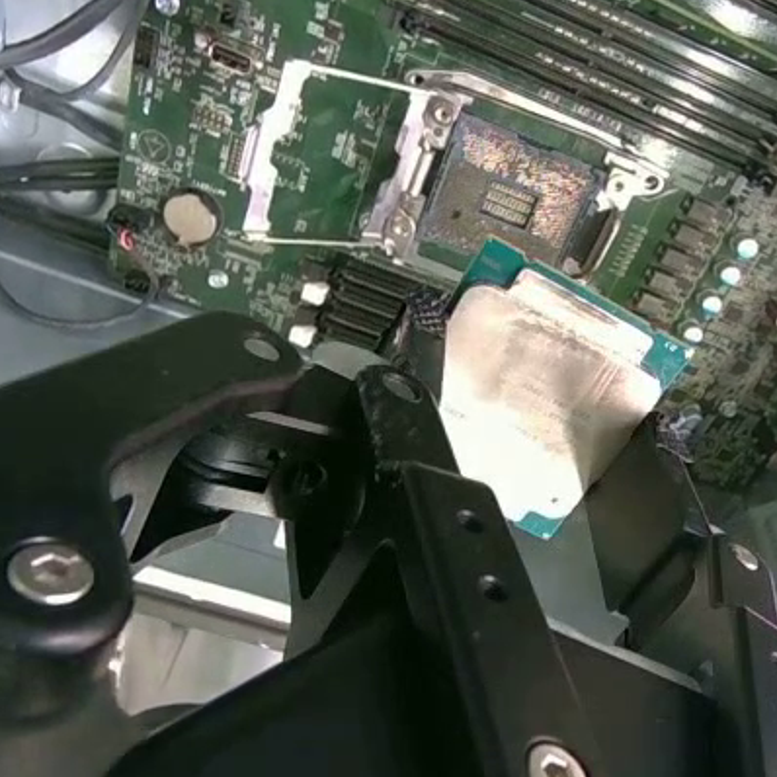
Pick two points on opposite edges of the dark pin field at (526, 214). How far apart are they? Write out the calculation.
Actual size ≈ 5.8 cm
Edges: (437, 178), (578, 235)
Size in the image = sqrt((578 - 437)^2 + (235 - 178)^2) = 152 px
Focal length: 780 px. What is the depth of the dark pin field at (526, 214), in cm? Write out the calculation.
Distance = focal length * actual size / size in the image = 780 * 5.8 / 152 = 29.8 cm
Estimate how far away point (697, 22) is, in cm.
25.9
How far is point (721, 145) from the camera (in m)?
0.282
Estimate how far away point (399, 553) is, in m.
0.084
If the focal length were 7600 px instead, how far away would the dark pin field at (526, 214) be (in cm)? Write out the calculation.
Distance = focal length * actual size / size in the image = 7600 * 5.8 / 152 = 290.0 cm
